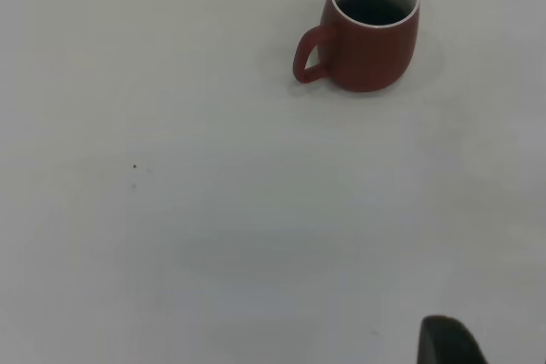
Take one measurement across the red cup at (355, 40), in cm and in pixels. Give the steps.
Real size ≈ 10.9 cm
Edge pixels: (300, 40), (415, 40)
Size in pixels = 415 - 300 = 115 px
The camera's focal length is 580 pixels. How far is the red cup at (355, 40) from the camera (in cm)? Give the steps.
Distance from the camera = focal length * real size / size in pixels = 580 * 10.9 / 115 = 55.0 cm
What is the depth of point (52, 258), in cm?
51.9
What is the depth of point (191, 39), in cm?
62.2
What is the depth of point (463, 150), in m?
0.558
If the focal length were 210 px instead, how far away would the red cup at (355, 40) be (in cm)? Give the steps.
Distance from the camera = focal length * real size / size in pixels = 210 * 10.9 / 115 = 19.9 cm
